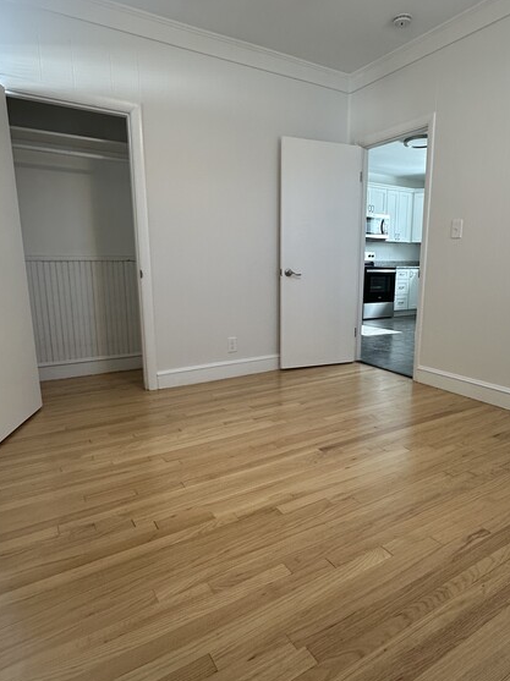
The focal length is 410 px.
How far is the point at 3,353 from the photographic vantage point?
96.4 inches

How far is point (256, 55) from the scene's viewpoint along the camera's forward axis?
326 centimetres

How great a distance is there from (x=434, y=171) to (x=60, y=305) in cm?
314

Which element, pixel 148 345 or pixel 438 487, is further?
pixel 148 345

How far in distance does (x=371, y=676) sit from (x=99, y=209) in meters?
3.70

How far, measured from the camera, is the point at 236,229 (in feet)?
11.2

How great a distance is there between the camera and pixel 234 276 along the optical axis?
3.45m

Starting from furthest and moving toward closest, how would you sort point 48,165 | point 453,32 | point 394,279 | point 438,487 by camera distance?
point 394,279 → point 48,165 → point 453,32 → point 438,487

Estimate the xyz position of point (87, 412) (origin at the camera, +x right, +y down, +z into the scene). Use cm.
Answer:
(-108, 48, 282)

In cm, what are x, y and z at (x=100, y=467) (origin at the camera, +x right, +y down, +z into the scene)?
(-73, 62, 207)

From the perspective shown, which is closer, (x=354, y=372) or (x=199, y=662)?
(x=199, y=662)

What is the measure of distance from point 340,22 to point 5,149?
231 cm

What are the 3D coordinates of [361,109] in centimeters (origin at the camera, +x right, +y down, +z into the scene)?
(96, -205, 362)

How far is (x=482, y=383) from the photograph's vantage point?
108 inches

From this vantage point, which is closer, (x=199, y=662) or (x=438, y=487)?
(x=199, y=662)

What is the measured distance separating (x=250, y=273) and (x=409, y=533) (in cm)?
249

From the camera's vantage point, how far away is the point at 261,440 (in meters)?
2.29

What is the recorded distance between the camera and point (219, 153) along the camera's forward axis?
3.26m

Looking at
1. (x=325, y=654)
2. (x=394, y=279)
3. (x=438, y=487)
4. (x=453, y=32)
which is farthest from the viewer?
(x=394, y=279)

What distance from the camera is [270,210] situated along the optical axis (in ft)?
11.5

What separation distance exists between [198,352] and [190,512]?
1847 millimetres

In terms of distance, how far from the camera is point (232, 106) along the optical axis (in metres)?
3.25

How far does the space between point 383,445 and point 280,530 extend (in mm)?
884
